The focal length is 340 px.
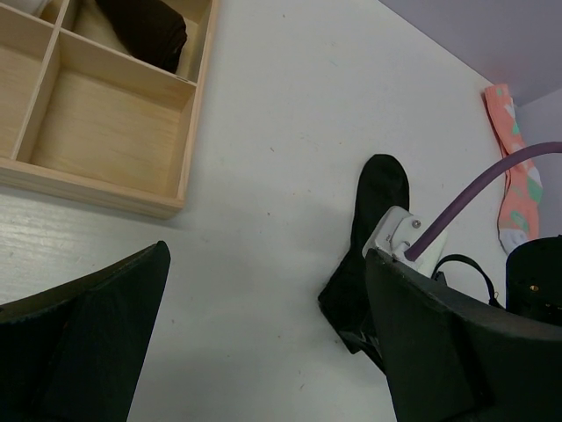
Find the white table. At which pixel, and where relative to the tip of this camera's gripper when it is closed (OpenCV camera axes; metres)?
(281, 105), offset (0.008, -0.146, 0.262)

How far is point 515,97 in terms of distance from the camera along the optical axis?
77.3 cm

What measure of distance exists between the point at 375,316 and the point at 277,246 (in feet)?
0.78

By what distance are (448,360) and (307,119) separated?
38.4 centimetres

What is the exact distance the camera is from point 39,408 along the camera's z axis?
0.07 m

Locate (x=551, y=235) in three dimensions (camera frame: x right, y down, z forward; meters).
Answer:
(0.549, 0.044, 0.685)

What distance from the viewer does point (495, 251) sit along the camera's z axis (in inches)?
23.35

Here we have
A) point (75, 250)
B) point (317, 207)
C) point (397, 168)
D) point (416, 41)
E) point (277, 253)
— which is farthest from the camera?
point (416, 41)

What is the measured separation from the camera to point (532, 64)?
2.232ft

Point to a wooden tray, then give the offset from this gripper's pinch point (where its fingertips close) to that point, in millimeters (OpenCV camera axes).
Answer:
(195,114), offset (-67, -102, 146)

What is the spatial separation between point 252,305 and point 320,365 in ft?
0.33

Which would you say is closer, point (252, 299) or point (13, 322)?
point (13, 322)

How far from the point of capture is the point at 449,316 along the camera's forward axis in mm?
77

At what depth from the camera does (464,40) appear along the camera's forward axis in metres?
0.64

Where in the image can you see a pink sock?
[514, 171]

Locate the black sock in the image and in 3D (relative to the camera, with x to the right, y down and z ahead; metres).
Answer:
(379,189), at (0.133, -0.032, 0.456)

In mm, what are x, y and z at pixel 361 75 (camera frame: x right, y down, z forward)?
(120, -203, 503)

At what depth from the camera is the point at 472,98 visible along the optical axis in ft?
2.20

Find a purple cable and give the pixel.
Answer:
(479, 185)

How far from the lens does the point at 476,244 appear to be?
56.4 cm

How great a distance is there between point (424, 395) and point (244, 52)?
398 millimetres

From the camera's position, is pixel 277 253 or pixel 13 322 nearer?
pixel 13 322
